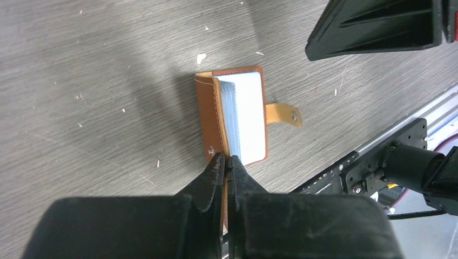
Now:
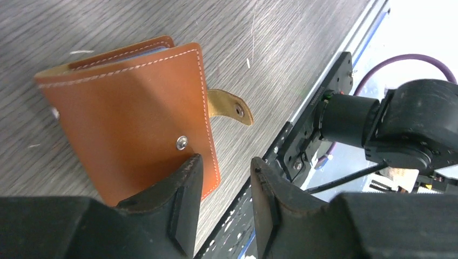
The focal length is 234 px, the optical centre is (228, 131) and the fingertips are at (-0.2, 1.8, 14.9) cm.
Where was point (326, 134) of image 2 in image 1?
[388, 174]
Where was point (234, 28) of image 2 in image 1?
[332, 68]
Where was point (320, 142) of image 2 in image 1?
[382, 183]
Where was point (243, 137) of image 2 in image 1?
[319, 141]
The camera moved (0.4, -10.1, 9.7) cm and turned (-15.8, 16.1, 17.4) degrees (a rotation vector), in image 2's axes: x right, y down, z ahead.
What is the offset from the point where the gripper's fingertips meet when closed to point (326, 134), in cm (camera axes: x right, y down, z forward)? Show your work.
In image 1: (388, 174)
Lens distortion: small
Without the rotation = (388, 174) rotated by (15.8, -16.1, -17.4) degrees = (303, 74)
Parallax in y = 74 − 134 = -60 px
Pixels from centre = 74 − 131 = -57 px
Depth = (focal length × move down − pixels from centre × move ahead) / parallax = (234 × (-10.1) − (-57) × 9.7) / (-60) = (-2363.4 − (-552.9)) / (-60) = -1810.5 / (-60) = 30.2 cm
Right of the camera = (x − centre x) × depth / focal length = (326 − 228) × 30.2 / 234 = 12.6 cm
Down from the camera = (y − centre y) × depth / focal length = (134 − 131) × 30.2 / 234 = 0.4 cm
From the fingertips = (right, down, depth) − fingertips = (12.6, 0.4, 30.2) − (-0.2, 1.8, 14.9) = (12.8, -1.4, 15.3) cm
Would the fingertips close on that exact spot? no
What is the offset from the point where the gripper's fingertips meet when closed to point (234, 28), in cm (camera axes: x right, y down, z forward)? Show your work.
In image 1: (332, 68)
Lens distortion: small
Without the rotation = (332, 68) rotated by (15.8, -16.1, -17.4) degrees = (235, -22)
Parallax in y = -22 − 28 = -50 px
Pixels from centre = -22 − 131 = -153 px
Depth = (focal length × move down − pixels from centre × move ahead) / parallax = (234 × (-10.1) − (-153) × 9.7) / (-50) = (-2363.4 − (-1484.1)) / (-50) = -879.3 / (-50) = 17.6 cm
Right of the camera = (x − centre x) × depth / focal length = (234 − 228) × 17.6 / 234 = 0.5 cm
Down from the camera = (y − centre y) × depth / focal length = (28 − 131) × 17.6 / 234 = -7.7 cm
From the fingertips = (right, down, depth) − fingertips = (0.5, -7.7, 17.6) − (-0.2, 1.8, 14.9) = (0.7, -9.5, 2.7) cm
Would the fingertips close on that exact spot? no
